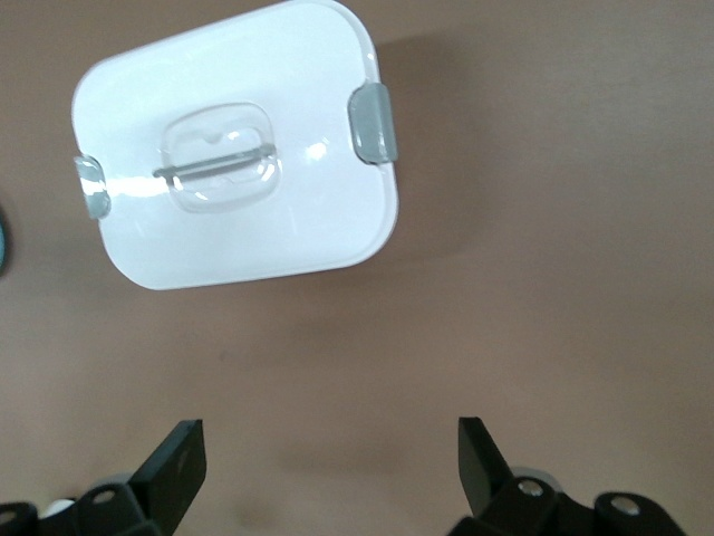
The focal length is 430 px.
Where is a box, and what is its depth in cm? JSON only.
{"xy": [234, 146], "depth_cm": 41.1}
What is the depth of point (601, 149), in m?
0.464
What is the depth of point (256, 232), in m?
0.424
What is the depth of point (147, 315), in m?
0.665
